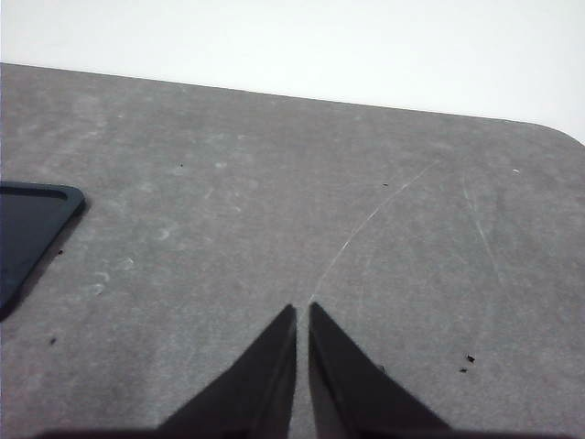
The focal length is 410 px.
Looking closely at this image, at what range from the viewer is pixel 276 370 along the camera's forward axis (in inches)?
3.31

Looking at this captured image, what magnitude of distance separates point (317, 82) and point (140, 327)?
531mm

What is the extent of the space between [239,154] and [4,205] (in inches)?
9.27

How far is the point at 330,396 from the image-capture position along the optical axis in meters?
0.084

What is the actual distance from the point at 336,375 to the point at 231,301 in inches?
8.47

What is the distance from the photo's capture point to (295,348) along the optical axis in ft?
0.356

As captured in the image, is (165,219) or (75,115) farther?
(75,115)

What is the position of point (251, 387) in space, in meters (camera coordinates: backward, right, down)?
(-0.078, -0.008, 0.032)

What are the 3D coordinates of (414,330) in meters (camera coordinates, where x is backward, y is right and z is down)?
(-0.287, 0.085, 0.077)

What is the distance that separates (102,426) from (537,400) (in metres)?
0.248

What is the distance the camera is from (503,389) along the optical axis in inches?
10.01

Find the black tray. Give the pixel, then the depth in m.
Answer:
(27, 224), 0.325 m

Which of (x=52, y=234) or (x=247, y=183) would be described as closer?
(x=52, y=234)

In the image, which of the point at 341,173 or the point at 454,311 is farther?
the point at 341,173

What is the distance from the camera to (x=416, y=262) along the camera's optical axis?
352 millimetres

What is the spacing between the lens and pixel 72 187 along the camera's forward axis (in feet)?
1.264

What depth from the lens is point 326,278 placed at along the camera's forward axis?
322mm

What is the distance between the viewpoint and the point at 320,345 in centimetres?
9.5
